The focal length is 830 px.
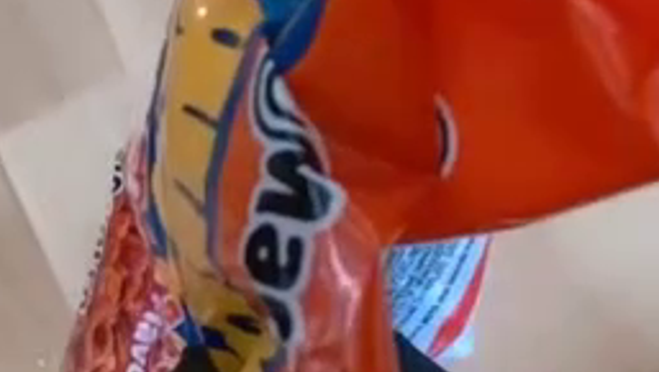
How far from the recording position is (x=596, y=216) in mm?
264

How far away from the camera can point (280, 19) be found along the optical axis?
0.073 metres

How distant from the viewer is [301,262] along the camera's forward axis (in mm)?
70

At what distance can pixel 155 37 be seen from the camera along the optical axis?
0.817 feet

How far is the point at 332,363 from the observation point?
6.8 centimetres

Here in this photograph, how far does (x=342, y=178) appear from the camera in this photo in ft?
0.235

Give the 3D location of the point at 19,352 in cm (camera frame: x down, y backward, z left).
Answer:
(4.8, -23.0, 9.0)

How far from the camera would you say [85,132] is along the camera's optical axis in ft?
0.793

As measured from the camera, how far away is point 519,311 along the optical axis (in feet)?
0.842

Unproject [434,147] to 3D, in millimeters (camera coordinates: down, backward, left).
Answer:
(-3, -74, -8)

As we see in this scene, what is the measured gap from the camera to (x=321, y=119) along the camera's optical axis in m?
0.072

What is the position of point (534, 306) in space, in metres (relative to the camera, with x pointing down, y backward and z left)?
(0.036, -0.258, -0.059)
